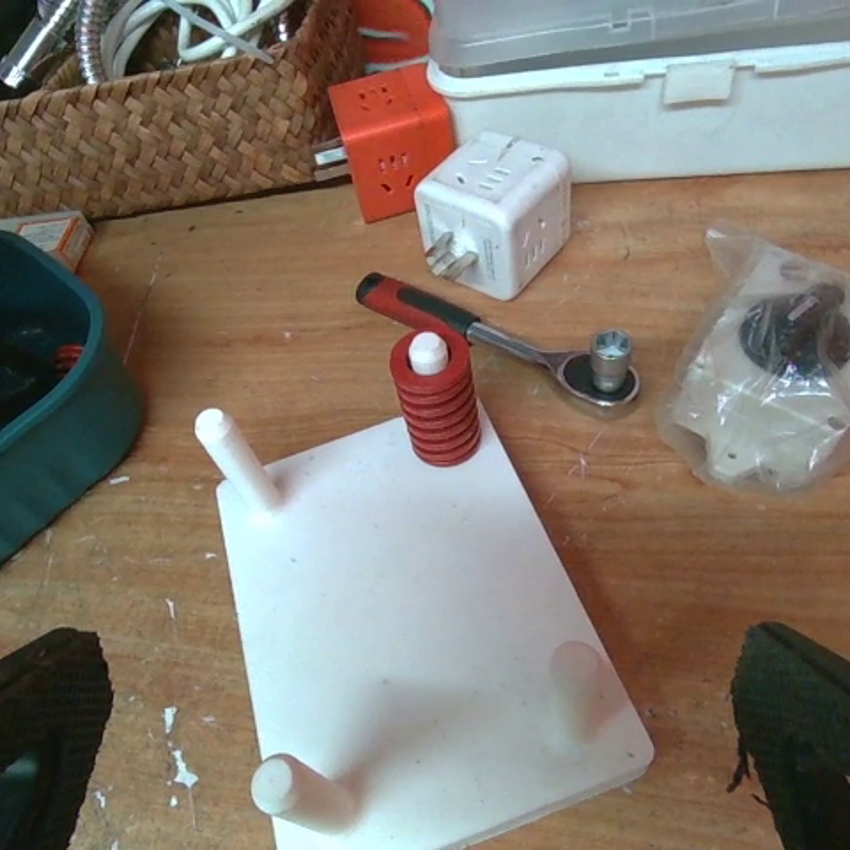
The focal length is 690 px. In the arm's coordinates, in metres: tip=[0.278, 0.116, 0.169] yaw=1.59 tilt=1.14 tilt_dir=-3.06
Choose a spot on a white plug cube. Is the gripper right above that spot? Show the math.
White plug cube: at (493, 204)
Spot straight below the gripper: (492, 818)
Gap right in the picture ≈ 0.019 m
Gap up in the picture ≈ 0.237 m
Picture right, in the arm's axes = (cos(yaw), sin(yaw)) = (cos(1.59), sin(1.59)) = (-0.019, 1.000)
Picture up, in the arm's axes = (-sin(yaw), cos(yaw)) = (-1.000, -0.019)
Move = gap right × picture right + gap up × picture up = 0.019 × (-0.019, 1.000) + 0.237 × (-1.000, -0.019) = (-0.237, 0.014) m
Goal = tip + move = (0.278, 0.116) + (-0.237, 0.014) = (0.041, 0.130) m
Distance to move = √((-0.237)² + 0.014²) = 0.237 m
Lined up (within 0.02 m)? 0.237 ≥ 0.02, so no
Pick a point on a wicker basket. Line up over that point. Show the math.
Wicker basket: at (225, 128)
Spot straight below the gripper: (492, 818)
Gap right in the picture ≈ -0.128 m
Gap up in the picture ≈ 0.340 m
Picture right, in the arm's axes = (cos(yaw), sin(yaw)) = (cos(1.59), sin(1.59)) = (-0.019, 1.000)
Picture up, in the arm's axes = (-sin(yaw), cos(yaw)) = (-1.000, -0.019)
Move = gap right × picture right + gap up × picture up = -0.128 × (-0.019, 1.000) + 0.340 × (-1.000, -0.019) = (-0.338, -0.134) m
Goal = tip + move = (0.278, 0.116) + (-0.338, -0.134) = (-0.060, -0.018) m
Distance to move = √((-0.338)² + (-0.134)²) = 0.364 m
Already lined up (within 0.02 m)? 0.364 ≥ 0.02, so no
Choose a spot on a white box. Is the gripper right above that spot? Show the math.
White box: at (838, 105)
Spot straight below the gripper: (492, 818)
Gap right in the picture ≈ 0.193 m
Gap up in the picture ≈ 0.300 m
Picture right, in the arm's axes = (cos(yaw), sin(yaw)) = (cos(1.59), sin(1.59)) = (-0.019, 1.000)
Picture up, in the arm's axes = (-sin(yaw), cos(yaw)) = (-1.000, -0.019)
Move = gap right × picture right + gap up × picture up = 0.193 × (-0.019, 1.000) + 0.300 × (-1.000, -0.019) = (-0.304, 0.187) m
Goal = tip + move = (0.278, 0.116) + (-0.304, 0.187) = (-0.026, 0.303) m
Distance to move = √((-0.304)² + 0.187²) = 0.357 m
Lined up (within 0.02 m)? 0.357 ≥ 0.02, so no
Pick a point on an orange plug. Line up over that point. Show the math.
Orange plug: at (394, 123)
Spot straight below the gripper: (492, 818)
Gap right in the picture ≈ -0.029 m
Gap up in the picture ≈ 0.315 m
Picture right, in the arm's axes = (cos(yaw), sin(yaw)) = (cos(1.59), sin(1.59)) = (-0.019, 1.000)
Picture up, in the arm's axes = (-sin(yaw), cos(yaw)) = (-1.000, -0.019)
Move = gap right × picture right + gap up × picture up = -0.029 × (-0.019, 1.000) + 0.315 × (-1.000, -0.019) = (-0.314, -0.035) m
Goal = tip + move = (0.278, 0.116) + (-0.314, -0.035) = (-0.036, 0.081) m
Distance to move = √((-0.314)² + (-0.035)²) = 0.316 m
Already lined up (within 0.02 m)? 0.316 ≥ 0.02, so no
